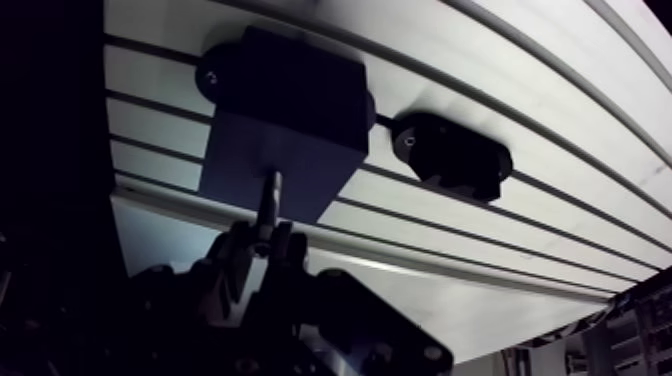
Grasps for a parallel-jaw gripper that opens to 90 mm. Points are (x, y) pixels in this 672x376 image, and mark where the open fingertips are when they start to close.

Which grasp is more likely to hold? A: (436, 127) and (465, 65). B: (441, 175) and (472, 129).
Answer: B

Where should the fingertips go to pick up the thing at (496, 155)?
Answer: [[398, 176], [486, 131]]

